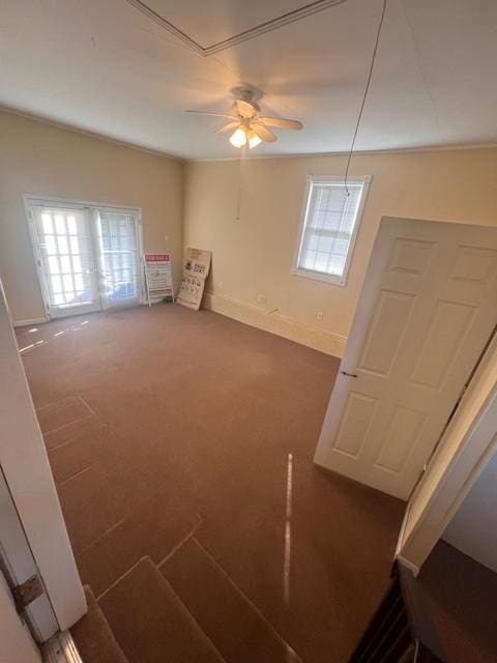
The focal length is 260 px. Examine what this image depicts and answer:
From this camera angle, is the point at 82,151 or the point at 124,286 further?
the point at 124,286

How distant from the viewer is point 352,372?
193 cm

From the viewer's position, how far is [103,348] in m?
3.75

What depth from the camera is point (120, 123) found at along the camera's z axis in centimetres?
340

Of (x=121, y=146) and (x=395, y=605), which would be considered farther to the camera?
(x=121, y=146)

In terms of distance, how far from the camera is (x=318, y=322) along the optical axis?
433cm

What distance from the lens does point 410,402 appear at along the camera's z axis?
1806 millimetres

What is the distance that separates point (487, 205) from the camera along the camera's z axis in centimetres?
282

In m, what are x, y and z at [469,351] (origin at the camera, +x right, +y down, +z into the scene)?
(1.32, 0.12, 1.55)

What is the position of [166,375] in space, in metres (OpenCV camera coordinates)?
(-1.04, 0.56, 3.28)

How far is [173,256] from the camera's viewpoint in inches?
231

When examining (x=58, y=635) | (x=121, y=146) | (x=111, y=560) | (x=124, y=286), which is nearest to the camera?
(x=58, y=635)

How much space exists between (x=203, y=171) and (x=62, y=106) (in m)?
2.52

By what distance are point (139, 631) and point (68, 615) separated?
13.3 inches

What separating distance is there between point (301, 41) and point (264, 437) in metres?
2.92

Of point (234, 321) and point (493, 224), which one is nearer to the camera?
point (493, 224)

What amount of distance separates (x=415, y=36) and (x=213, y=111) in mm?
1960

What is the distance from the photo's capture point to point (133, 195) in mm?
4844

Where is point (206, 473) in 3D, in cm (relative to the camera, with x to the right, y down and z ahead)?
(-34, 115, 209)

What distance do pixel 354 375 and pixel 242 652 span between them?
1.61 metres

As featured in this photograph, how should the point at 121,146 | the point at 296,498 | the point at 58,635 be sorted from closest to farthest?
the point at 58,635
the point at 296,498
the point at 121,146

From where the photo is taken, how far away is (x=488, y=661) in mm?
1301

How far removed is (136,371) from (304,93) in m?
3.31
